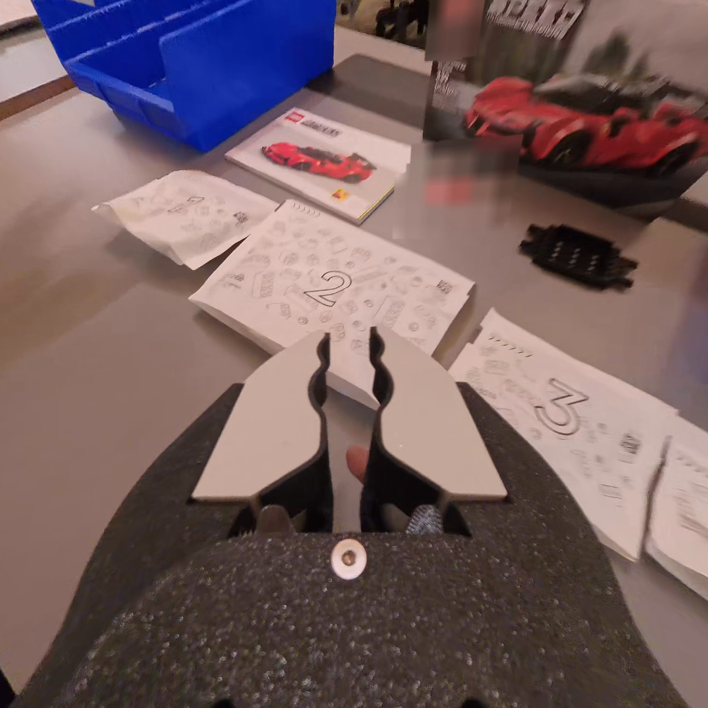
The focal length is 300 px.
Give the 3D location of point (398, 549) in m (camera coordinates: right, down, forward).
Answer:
(0.008, 0.033, 0.051)

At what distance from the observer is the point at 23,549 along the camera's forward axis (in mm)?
181

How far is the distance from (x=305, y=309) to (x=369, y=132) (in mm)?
291

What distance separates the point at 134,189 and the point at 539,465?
17.34 inches

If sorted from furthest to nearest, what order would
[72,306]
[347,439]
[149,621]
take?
1. [72,306]
2. [347,439]
3. [149,621]

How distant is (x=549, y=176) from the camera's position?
0.31 meters

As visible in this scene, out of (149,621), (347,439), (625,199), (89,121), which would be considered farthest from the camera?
(89,121)

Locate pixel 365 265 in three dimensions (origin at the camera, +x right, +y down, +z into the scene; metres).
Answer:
(0.010, -0.077, 0.256)

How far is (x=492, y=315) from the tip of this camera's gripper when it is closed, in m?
0.15

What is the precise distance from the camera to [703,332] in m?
0.24

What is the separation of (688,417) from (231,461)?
0.30m

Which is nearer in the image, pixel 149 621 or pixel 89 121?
pixel 149 621

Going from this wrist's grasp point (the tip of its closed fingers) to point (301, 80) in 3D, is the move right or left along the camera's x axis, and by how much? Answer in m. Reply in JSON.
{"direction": "left", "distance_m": 0.073}

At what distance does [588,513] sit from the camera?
17.0 cm

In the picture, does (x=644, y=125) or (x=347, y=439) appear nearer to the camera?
(x=347, y=439)

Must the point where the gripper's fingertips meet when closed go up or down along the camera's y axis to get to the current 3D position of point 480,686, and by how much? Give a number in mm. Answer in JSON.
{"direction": "down", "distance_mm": 52}

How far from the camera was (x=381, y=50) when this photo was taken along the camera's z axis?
1.564ft

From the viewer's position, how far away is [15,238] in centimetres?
29.9

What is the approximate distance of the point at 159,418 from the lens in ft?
0.71

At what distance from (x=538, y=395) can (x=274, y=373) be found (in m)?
0.18

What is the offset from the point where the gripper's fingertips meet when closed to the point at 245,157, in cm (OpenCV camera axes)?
(-12.5, -21.9, 20.2)

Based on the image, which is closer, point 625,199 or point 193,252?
point 193,252

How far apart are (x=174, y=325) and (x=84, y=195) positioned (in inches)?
8.66

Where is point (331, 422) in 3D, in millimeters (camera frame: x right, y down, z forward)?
(-16, 49, 213)

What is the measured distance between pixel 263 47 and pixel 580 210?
399 mm

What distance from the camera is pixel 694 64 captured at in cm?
20.8

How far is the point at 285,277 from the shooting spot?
9.65 inches
